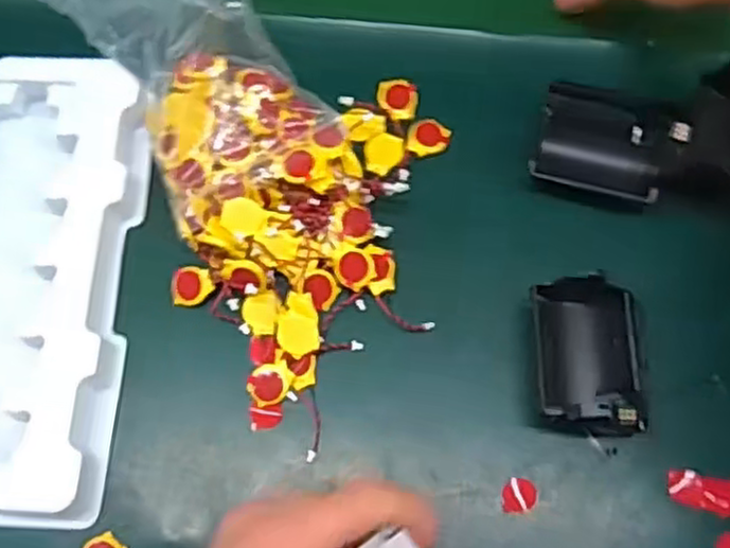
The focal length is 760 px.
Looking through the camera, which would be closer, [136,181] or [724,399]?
[724,399]

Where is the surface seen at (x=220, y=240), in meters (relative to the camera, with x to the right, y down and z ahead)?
(-0.071, -0.016, 0.375)

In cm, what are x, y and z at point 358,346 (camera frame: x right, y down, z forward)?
(-0.3, 3.7, 38.5)

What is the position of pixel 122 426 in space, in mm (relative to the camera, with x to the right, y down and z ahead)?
(-121, 76, 373)

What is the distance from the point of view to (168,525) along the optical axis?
358 mm

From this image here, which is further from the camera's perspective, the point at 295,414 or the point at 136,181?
the point at 136,181

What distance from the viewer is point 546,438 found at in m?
0.369

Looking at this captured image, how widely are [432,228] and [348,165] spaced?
55 millimetres

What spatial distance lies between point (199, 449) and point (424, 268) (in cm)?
14.6

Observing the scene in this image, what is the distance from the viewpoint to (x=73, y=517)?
351mm

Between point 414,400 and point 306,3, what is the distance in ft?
0.756

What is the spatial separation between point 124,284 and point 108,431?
0.077m

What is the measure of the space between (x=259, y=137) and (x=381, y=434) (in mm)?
163

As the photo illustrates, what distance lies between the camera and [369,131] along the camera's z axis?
16.61 inches

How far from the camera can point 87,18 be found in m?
0.406

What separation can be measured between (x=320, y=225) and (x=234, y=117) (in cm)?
7.0

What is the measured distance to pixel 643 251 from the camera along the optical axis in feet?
1.273

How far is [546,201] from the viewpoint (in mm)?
403

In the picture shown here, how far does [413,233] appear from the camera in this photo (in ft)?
1.318

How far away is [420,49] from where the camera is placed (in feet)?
1.450
